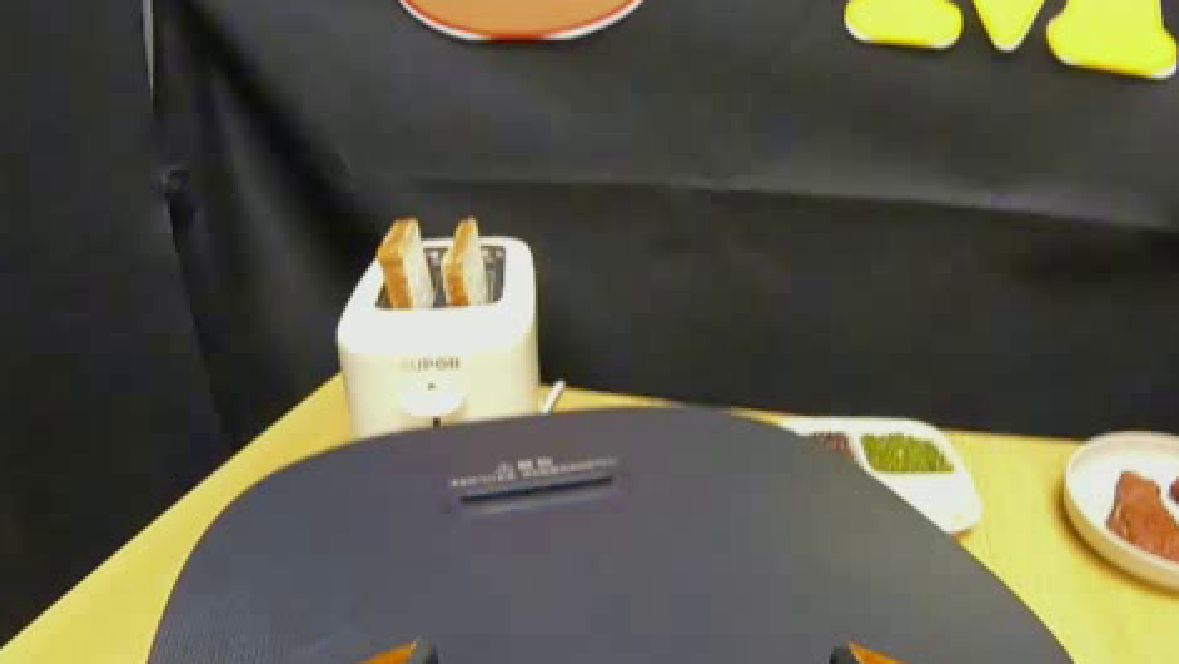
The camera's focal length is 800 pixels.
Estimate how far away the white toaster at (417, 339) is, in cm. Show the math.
Actual size ≈ 11.7 cm
Edge pixels: (340, 350), (533, 323)
Apparent size = sqrt((533 - 340)^2 + (350 - 323)^2) = 195 px
Depth = focal length * actual size / apparent size = 800 * 11.7 / 195 = 48.0 cm
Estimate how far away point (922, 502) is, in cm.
54.5
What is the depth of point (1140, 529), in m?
0.501
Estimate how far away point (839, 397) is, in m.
0.838
